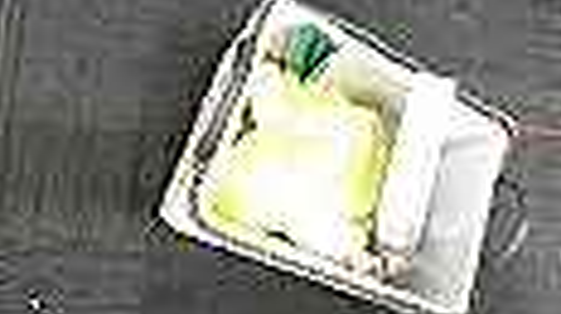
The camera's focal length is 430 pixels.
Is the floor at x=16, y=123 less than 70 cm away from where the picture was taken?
yes
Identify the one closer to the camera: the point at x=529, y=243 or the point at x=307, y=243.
the point at x=307, y=243
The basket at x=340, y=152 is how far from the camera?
about 48.5 cm
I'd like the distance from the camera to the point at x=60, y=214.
about 53.8 cm
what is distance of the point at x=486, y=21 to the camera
about 87.4 cm
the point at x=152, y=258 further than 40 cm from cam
yes
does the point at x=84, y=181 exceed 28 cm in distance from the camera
yes
